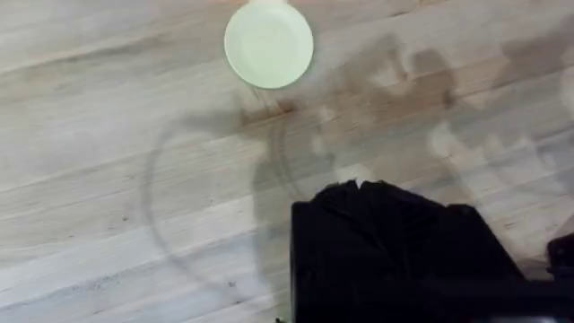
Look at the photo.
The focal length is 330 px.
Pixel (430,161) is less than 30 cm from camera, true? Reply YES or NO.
NO.

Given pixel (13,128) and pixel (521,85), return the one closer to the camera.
Pixel (13,128).

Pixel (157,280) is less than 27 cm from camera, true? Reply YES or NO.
NO.

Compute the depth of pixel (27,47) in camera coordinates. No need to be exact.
40 cm.

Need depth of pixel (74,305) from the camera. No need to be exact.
42 cm.

